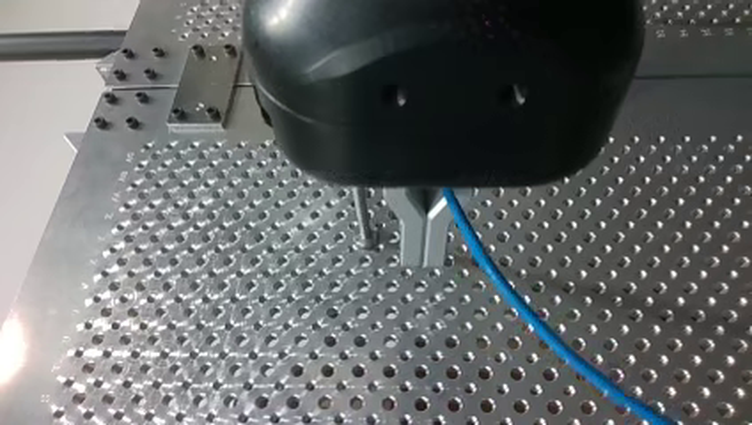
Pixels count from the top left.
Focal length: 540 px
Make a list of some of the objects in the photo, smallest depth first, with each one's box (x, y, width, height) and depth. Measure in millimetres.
1. metal plate: [0, 80, 752, 343], 390 mm
2. silver metal rod: [353, 188, 23, 62], 395 mm
3. metal plate: [168, 44, 73, 87], 479 mm
4. metal plate: [106, 0, 646, 89], 487 mm
5. dark metal tube: [0, 30, 126, 30], 585 mm

